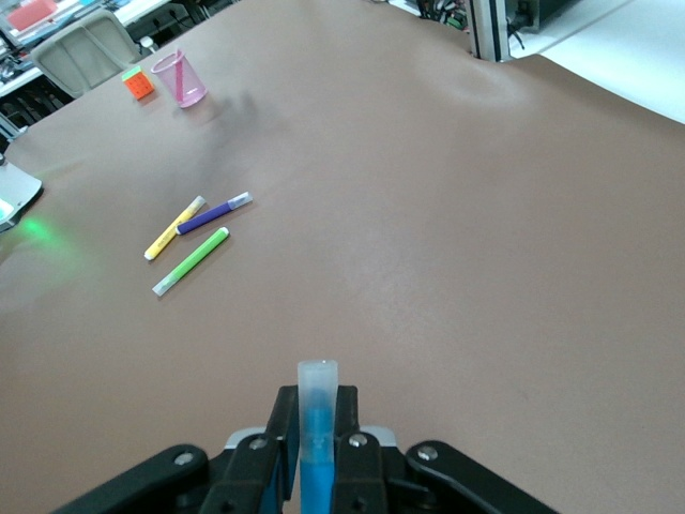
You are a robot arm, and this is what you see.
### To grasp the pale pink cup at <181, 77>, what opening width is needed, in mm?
77 millimetres

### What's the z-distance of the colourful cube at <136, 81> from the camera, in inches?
46.0 inches

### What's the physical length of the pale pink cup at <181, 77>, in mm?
138 millimetres

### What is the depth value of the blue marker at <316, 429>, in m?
0.142 metres

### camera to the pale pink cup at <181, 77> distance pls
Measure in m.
0.960 metres

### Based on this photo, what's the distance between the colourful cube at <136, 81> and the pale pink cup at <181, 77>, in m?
0.307 metres

